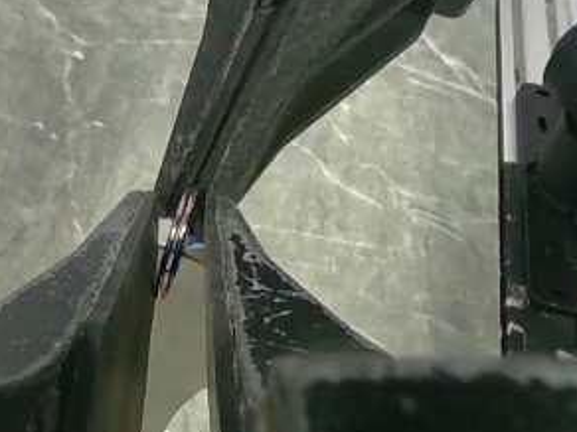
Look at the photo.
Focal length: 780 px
Question: Compare pixel (184, 156) with pixel (182, 346): which one is closer to the camera? Answer in JSON.
Answer: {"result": "pixel (184, 156)"}

Question: Tell me the distance from the viewpoint to pixel (224, 273). [inches] Answer in JSON.
Answer: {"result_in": 4.1}

Question: Depth estimate for pixel (204, 395), please. [inches] Answer in JSON.
Answer: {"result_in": 16.7}

Question: Estimate the distance from the camera to pixel (530, 93). [inches] Answer in JSON.
Answer: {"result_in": 23.3}

Question: From the camera's point of view, is pixel (28, 233) or pixel (82, 277) farther away? Answer in JSON.
Answer: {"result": "pixel (28, 233)"}

Question: How far apart are pixel (204, 395) and pixel (28, 233) in real space, point to point (inches)? Answer in JSON.
Answer: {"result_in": 5.8}

